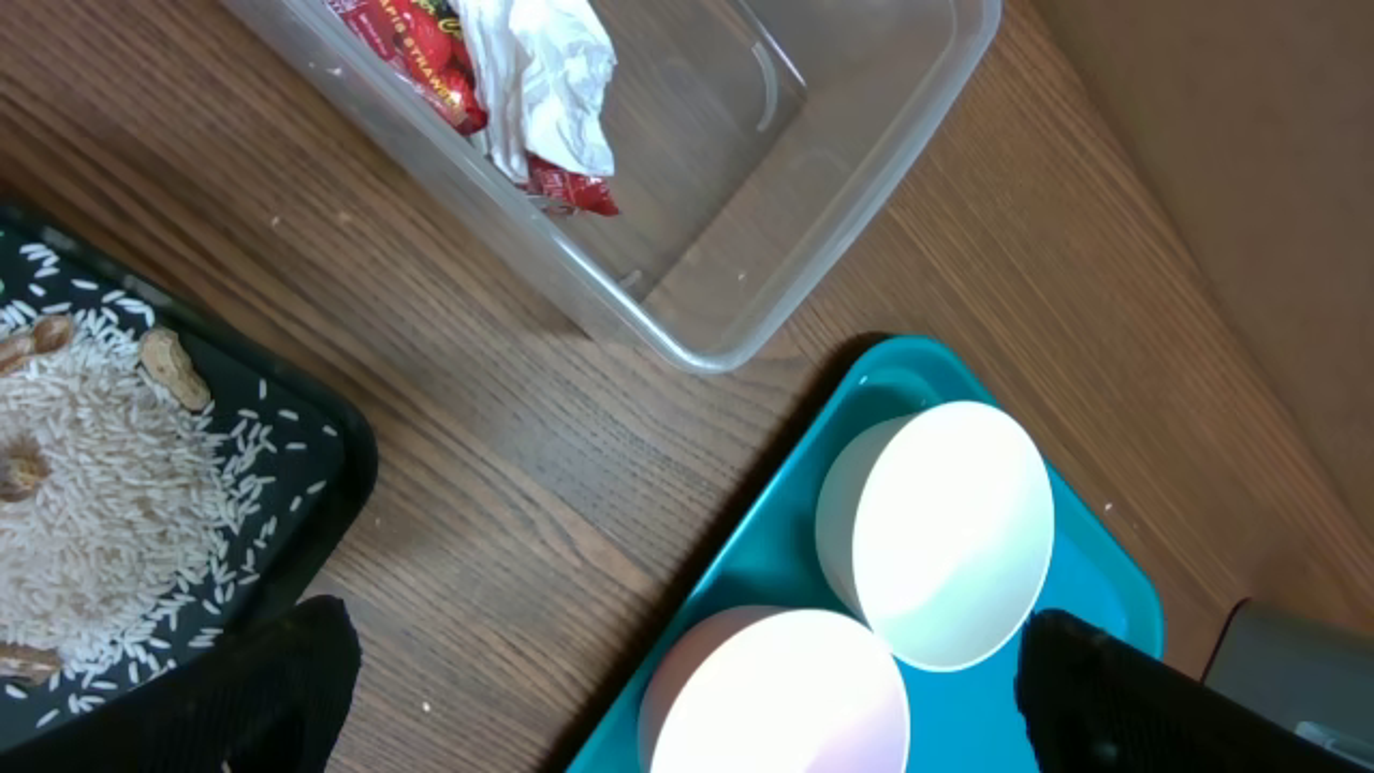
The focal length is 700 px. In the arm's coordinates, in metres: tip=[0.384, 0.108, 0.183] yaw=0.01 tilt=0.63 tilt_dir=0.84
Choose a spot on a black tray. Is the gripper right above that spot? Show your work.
Black tray: at (237, 366)
Going straight down, the gripper lands at: (468, 470)
Gap right in the picture ≈ -0.075 m
Gap up in the picture ≈ 0.038 m
Picture right, in the arm's axes = (cos(yaw), sin(yaw)) = (cos(0.01), sin(0.01)) = (1.000, 0.010)
Picture up, in the arm's axes = (-sin(yaw), cos(yaw)) = (-0.010, 1.000)
Move = gap right * picture right + gap up * picture up = -0.075 * (1.000, 0.010) + 0.038 * (-0.010, 1.000) = (-0.075, 0.037) m
New position = tip + move = (0.384, 0.108) + (-0.075, 0.037) = (0.309, 0.145) m
Length of the move = sqrt((-0.075)^2 + 0.037^2) = 0.084 m
Lined up (within 0.02 m)? 0.084 >= 0.02, so no
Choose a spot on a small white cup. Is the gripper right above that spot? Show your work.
Small white cup: at (937, 501)
Going straight down, the gripper lands at: (468, 470)
Gap right in the picture ≈ 0.220 m
Gap up in the picture ≈ -0.022 m
Picture right, in the arm's axes = (cos(yaw), sin(yaw)) = (cos(0.01), sin(0.01)) = (1.000, 0.010)
Picture up, in the arm's axes = (-sin(yaw), cos(yaw)) = (-0.010, 1.000)
Move = gap right * picture right + gap up * picture up = 0.220 * (1.000, 0.010) + (-0.022) * (-0.010, 1.000) = (0.220, -0.020) m
New position = tip + move = (0.384, 0.108) + (0.220, -0.020) = (0.604, 0.088) m
Length of the move = sqrt(0.220^2 + (-0.020)^2) = 0.221 m
Lined up (within 0.02 m)? 0.221 >= 0.02, so no
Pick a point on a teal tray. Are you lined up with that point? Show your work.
Teal tray: at (909, 376)
Going straight down, the gripper lands at: (468, 470)
Gap right in the picture ≈ 0.211 m
Gap up in the picture ≈ 0.039 m
Picture right, in the arm's axes = (cos(yaw), sin(yaw)) = (cos(0.01), sin(0.01)) = (1.000, 0.010)
Picture up, in the arm's axes = (-sin(yaw), cos(yaw)) = (-0.010, 1.000)
Move = gap right * picture right + gap up * picture up = 0.211 * (1.000, 0.010) + 0.039 * (-0.010, 1.000) = (0.211, 0.041) m
New position = tip + move = (0.384, 0.108) + (0.211, 0.041) = (0.595, 0.149) m
Length of the move = sqrt(0.211^2 + 0.041^2) = 0.215 m
Lined up (within 0.02 m)? 0.215 >= 0.02, so no
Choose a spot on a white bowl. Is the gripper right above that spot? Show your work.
White bowl: at (776, 698)
Going straight down, the gripper lands at: (468, 470)
Gap right in the picture ≈ 0.124 m
Gap up in the picture ≈ -0.100 m
Picture right, in the arm's axes = (cos(yaw), sin(yaw)) = (cos(0.01), sin(0.01)) = (1.000, 0.010)
Picture up, in the arm's axes = (-sin(yaw), cos(yaw)) = (-0.010, 1.000)
Move = gap right * picture right + gap up * picture up = 0.124 * (1.000, 0.010) + (-0.100) * (-0.010, 1.000) = (0.125, -0.099) m
New position = tip + move = (0.384, 0.108) + (0.125, -0.099) = (0.509, 0.009) m
Length of the move = sqrt(0.125^2 + (-0.099)^2) = 0.159 m
Lined up (within 0.02 m)? 0.159 >= 0.02, so no
